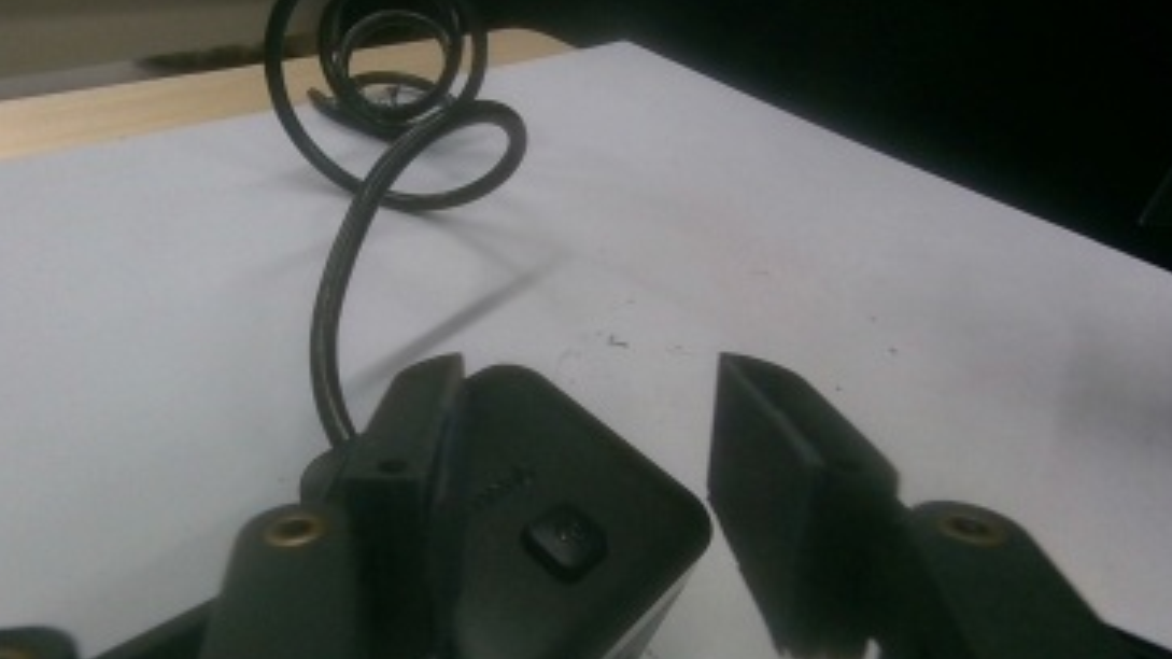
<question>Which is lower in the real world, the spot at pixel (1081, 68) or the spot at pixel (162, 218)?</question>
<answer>The spot at pixel (162, 218)</answer>
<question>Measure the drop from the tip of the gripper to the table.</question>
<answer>Approximately 8.1 cm</answer>
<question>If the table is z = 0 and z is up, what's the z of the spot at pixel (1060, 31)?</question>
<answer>Approximately 7.8 cm</answer>
